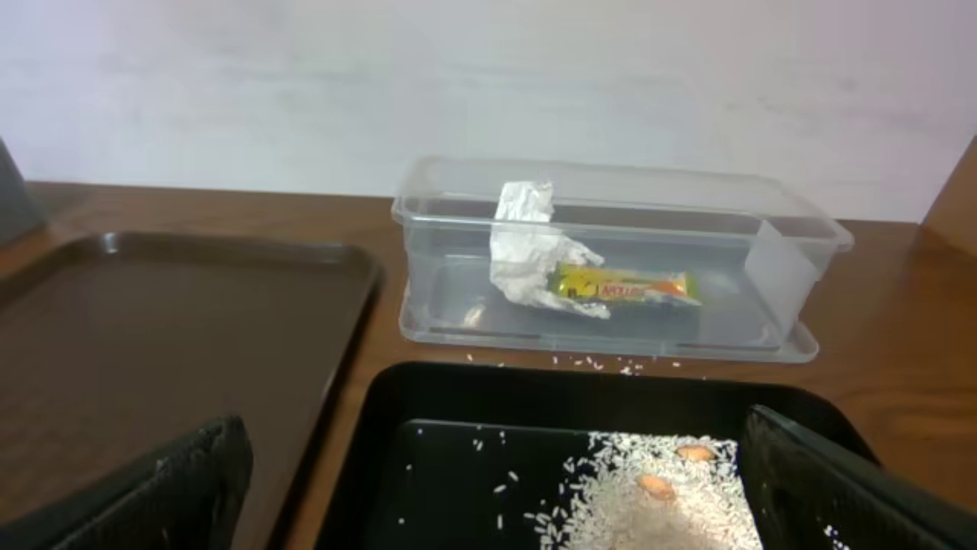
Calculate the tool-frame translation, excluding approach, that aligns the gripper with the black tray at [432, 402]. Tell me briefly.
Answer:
Move the gripper 1.3 inches left and 5.1 inches down.
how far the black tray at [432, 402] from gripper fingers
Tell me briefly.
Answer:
Around 8.6 inches to the black tray at [432, 402].
